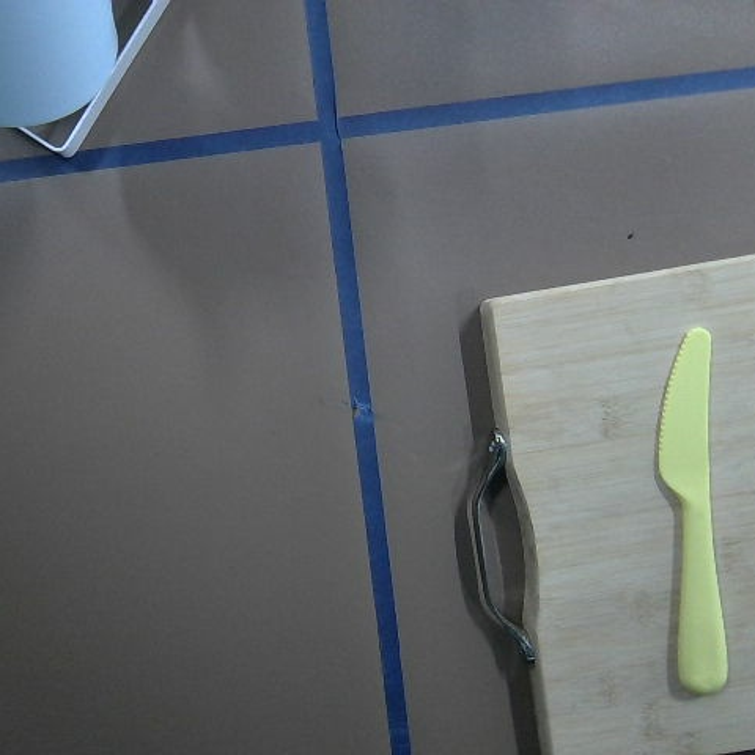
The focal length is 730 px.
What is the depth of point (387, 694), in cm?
36.1
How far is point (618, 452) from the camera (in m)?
0.337
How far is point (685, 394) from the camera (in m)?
0.335
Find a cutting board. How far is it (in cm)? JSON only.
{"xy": [581, 354], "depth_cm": 33.5}
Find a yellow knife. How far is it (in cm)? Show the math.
Pixel: (681, 456)
Opposite edges: (681, 342), (699, 693)
Apparent size = √((699 - 681)² + (693 - 342)²) = 351 px
Real size ≈ 16.3 cm
Depth = focal length × real size / apparent size = 730 × 16.3 / 351 = 33.9 cm
